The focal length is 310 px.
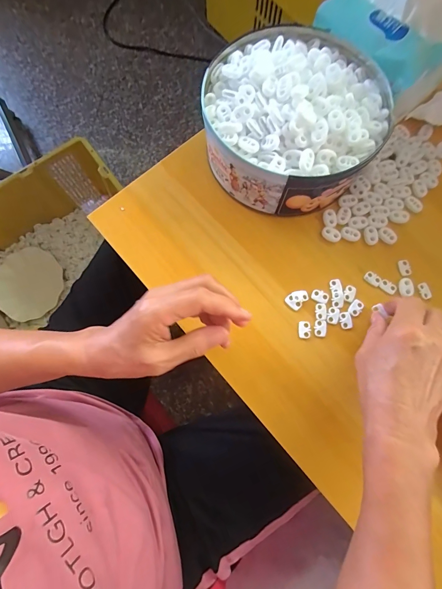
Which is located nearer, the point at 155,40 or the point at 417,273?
the point at 417,273

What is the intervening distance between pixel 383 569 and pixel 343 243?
0.29 meters

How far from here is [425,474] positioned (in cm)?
23.1

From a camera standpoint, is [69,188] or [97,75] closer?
[69,188]

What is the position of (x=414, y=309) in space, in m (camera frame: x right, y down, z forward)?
(0.180, 0.014, 0.286)

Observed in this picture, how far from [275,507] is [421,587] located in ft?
0.60

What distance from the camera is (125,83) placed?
1.02m

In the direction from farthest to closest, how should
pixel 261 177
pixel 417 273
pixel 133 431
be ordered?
pixel 133 431
pixel 417 273
pixel 261 177

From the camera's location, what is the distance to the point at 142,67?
1.03m

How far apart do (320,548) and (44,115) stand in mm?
1308

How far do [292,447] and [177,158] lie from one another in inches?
13.98

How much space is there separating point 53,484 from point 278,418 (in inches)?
8.00

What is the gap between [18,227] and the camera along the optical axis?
79.5cm

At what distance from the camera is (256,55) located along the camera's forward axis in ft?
1.07

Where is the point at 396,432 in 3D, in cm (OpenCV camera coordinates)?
(13.6, 10.8, 23.9)

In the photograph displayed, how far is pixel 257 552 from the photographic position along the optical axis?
0.48m

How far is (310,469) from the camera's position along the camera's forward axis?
298 millimetres

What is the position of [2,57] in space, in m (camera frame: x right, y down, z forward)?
(-0.738, -0.800, 1.040)

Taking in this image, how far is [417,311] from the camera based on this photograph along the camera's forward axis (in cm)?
28.5

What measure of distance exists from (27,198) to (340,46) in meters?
0.73

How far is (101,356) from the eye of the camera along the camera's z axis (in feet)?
0.89

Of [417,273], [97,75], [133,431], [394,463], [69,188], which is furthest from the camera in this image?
[97,75]
